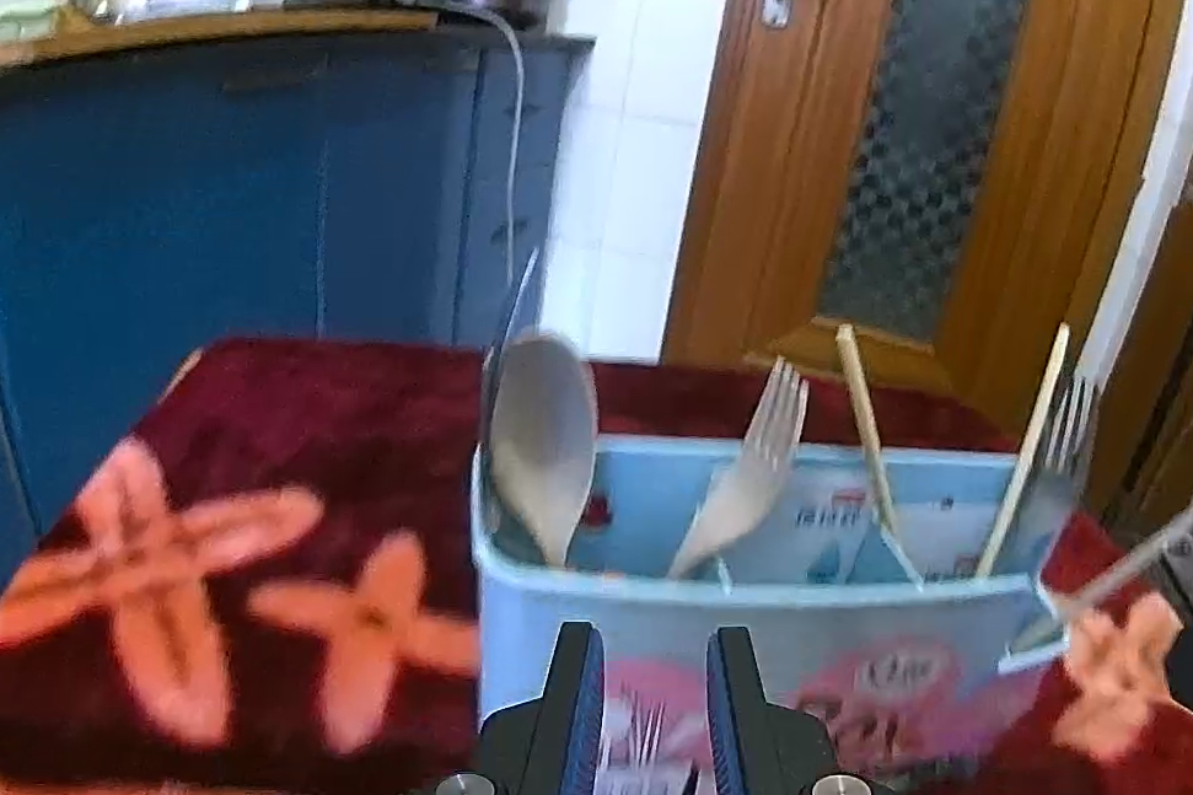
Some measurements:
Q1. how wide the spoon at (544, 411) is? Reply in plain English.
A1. The spoon at (544, 411) is roughly 28 mm across.

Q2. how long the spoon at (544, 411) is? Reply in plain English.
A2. The longest side of the spoon at (544, 411) is approximately 53 mm.

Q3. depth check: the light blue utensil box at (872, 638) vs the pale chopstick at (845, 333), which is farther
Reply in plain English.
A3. Seen from the camera, of the light blue utensil box at (872, 638) and the pale chopstick at (845, 333) the further one is the pale chopstick.

